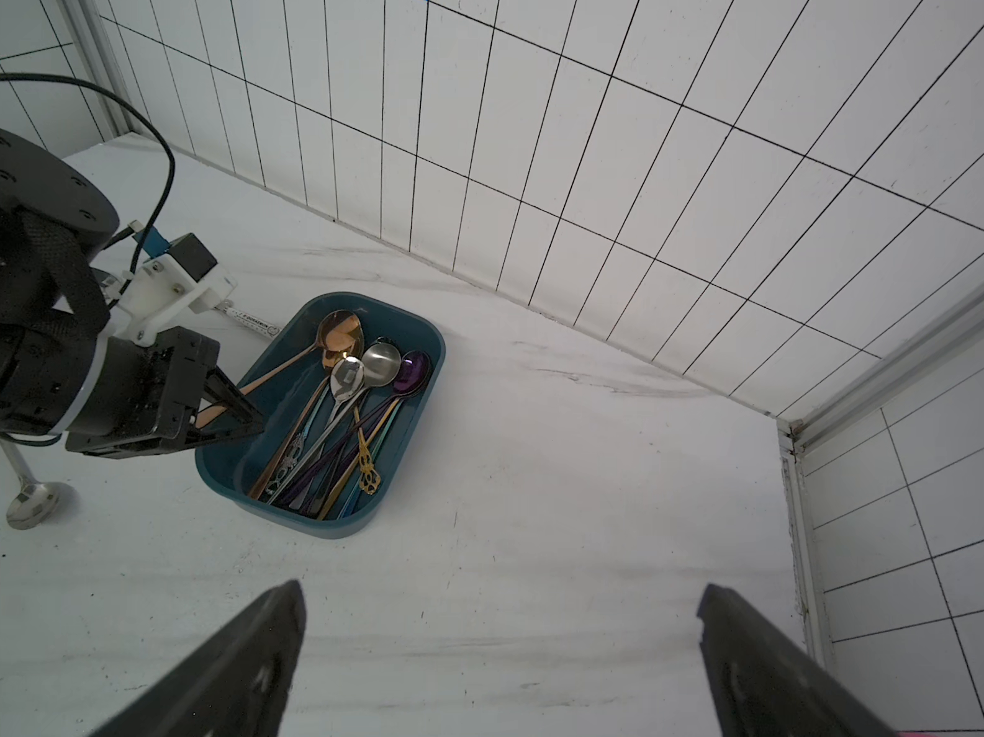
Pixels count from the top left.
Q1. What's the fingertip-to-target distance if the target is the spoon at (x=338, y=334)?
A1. 43.8 centimeters

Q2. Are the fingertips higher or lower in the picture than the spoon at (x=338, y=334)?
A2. lower

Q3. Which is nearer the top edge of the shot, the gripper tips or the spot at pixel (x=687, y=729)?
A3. the gripper tips

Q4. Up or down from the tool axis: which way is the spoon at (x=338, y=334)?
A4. down

